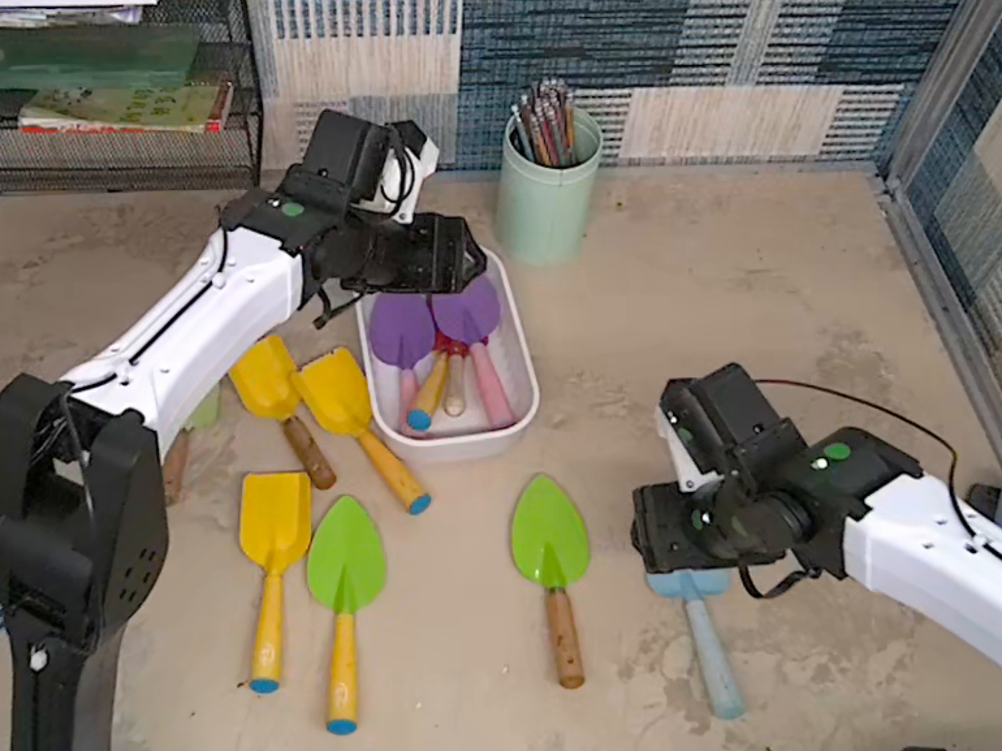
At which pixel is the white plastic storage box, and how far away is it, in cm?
(521, 385), 100.5 cm
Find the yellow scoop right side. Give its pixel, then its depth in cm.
(420, 418), 95.7 cm
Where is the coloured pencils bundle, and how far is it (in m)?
(544, 115), 1.047 m
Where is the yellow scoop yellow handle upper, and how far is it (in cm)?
(336, 392), 102.8 cm
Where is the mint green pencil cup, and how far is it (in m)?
(543, 206), 1.080 m
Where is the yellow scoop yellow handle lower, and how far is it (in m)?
(275, 512), 0.934 m
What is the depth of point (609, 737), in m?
0.82
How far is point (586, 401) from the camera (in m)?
1.04
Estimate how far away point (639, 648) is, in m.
0.87
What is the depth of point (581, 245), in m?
1.15
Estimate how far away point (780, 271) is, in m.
1.13
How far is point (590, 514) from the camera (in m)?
0.95
